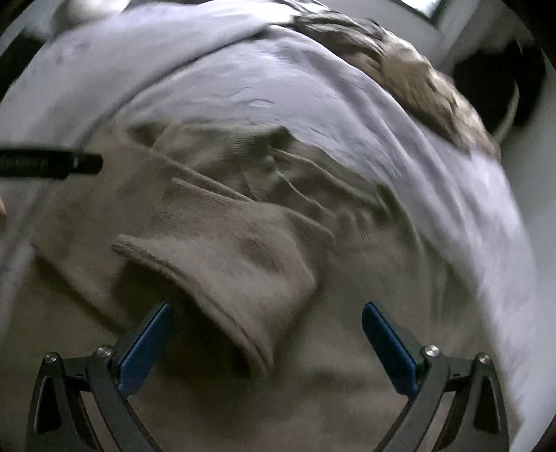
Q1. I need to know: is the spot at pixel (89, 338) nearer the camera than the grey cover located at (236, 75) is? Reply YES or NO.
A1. YES.

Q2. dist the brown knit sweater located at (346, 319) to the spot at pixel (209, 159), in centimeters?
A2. 16.9 cm.

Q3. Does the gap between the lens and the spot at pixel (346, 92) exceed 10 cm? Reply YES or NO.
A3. YES.

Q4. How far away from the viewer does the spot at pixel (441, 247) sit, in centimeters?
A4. 19.1 cm.

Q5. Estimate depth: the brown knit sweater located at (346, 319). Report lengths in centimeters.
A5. 14.6 cm.

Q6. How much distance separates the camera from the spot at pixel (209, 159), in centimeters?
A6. 18.1 cm.

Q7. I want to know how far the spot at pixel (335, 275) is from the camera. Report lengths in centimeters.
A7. 16.1 cm.

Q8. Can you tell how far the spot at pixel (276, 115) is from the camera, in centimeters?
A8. 22.7 cm.

